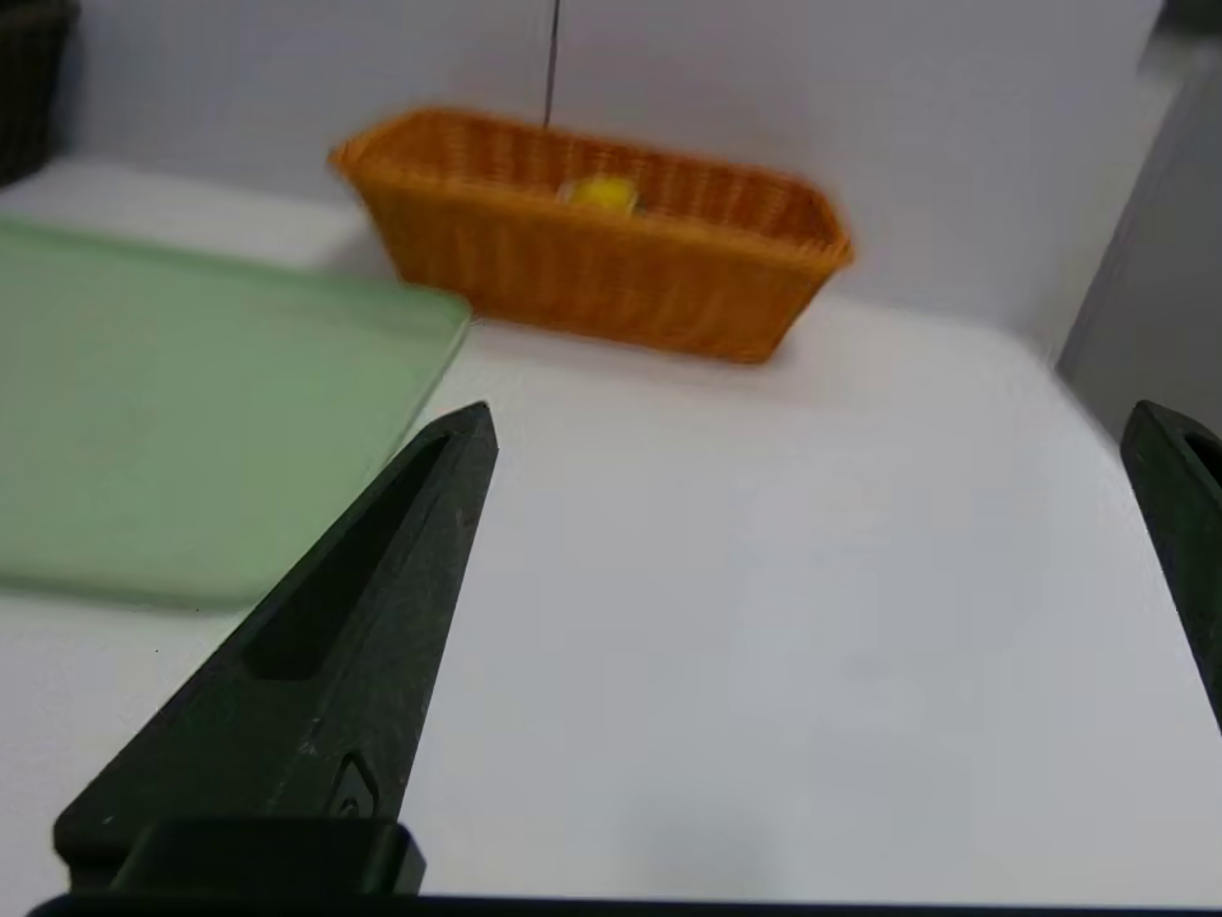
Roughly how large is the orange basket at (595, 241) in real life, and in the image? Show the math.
True size: about 25.2 cm
Opposite edges: (352, 187), (825, 282)
Apparent size = sqrt((825 - 352)^2 + (282 - 187)^2) = 482 px
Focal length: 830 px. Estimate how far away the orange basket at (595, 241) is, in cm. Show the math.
Distance from the camera = focal length * true size / apparent size = 830 * 25.2 / 482 = 43.4 cm
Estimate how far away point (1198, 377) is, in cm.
81.5
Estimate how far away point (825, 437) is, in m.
0.462
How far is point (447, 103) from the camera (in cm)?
57.6
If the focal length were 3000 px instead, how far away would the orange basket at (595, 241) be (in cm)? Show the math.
Distance from the camera = focal length * true size / apparent size = 3000 * 25.2 / 482 = 156.8 cm
